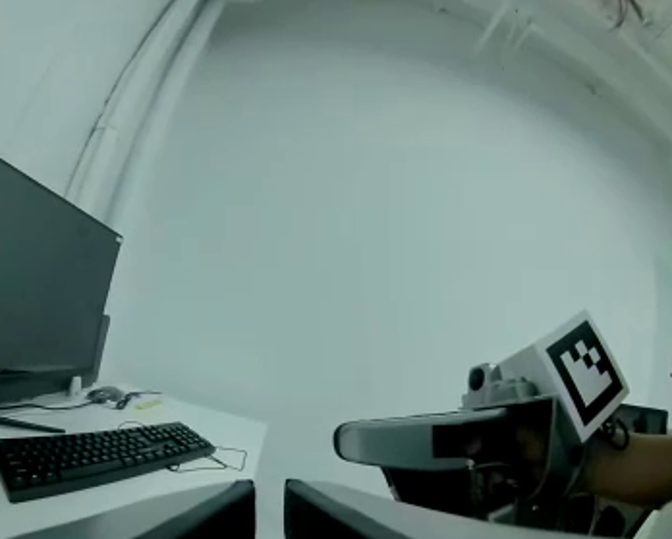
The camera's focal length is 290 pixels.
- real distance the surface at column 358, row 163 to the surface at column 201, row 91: 31.5 inches
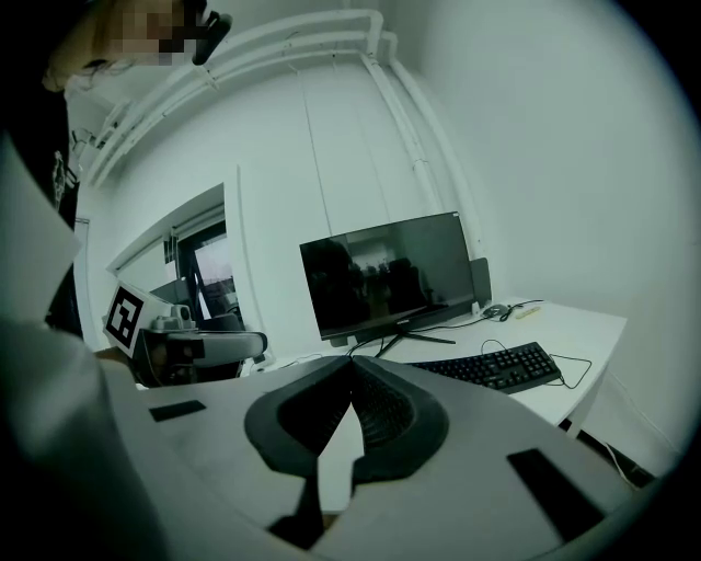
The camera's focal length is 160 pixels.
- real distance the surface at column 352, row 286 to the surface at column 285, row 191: 25.7 inches
